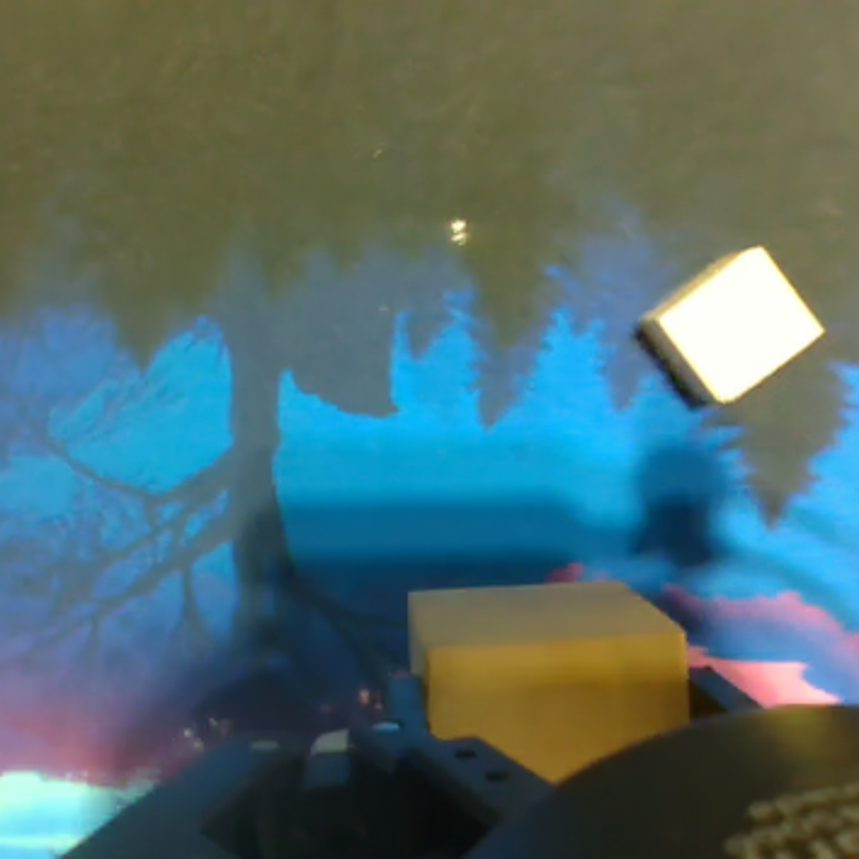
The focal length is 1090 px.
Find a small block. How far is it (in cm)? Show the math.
Pixel: (734, 323)
Opposite edges: (694, 280), (766, 377)
Size in pixels = √((766 - 694)² + (377 - 280)²) = 121 px
Real size ≈ 3.3 cm
Depth = focal length · real size / size in pixels = 1090 · 3.3 / 121 = 29.7 cm
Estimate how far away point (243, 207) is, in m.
0.324
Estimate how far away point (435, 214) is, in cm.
32.3
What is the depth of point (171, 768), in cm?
34.1
